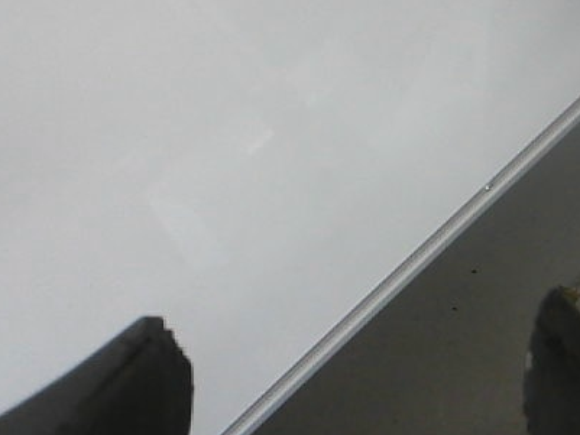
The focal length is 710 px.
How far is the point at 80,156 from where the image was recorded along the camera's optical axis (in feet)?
1.019

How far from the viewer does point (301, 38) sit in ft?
1.092

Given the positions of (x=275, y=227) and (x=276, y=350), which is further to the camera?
(x=276, y=350)

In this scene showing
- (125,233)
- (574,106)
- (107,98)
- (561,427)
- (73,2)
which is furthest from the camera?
(574,106)

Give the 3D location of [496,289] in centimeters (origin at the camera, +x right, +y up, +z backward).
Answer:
(31.1, -10.9, -105.0)

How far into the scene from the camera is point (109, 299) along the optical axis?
0.350 meters

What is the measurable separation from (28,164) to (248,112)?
9.7 cm

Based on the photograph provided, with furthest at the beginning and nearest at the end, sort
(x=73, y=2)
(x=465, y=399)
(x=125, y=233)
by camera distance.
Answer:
(x=465, y=399), (x=125, y=233), (x=73, y=2)

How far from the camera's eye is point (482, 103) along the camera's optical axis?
0.413m

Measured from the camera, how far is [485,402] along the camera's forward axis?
99.9 cm

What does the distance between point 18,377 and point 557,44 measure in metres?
0.348

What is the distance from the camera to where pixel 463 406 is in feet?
3.289

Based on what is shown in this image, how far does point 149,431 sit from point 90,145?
225 mm

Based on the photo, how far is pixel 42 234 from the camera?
31.9cm

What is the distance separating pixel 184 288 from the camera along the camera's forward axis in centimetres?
36.7

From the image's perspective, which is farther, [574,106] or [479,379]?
[479,379]

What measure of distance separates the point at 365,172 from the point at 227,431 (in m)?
0.174

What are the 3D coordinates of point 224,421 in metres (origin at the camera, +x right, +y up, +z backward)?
(-0.038, -0.119, -0.426)

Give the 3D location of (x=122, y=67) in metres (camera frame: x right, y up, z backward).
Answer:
(-0.068, 0.062, -0.301)

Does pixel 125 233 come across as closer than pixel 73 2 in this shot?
No

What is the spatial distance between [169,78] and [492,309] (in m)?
0.833

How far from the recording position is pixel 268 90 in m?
0.337

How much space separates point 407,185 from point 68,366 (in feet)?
0.669
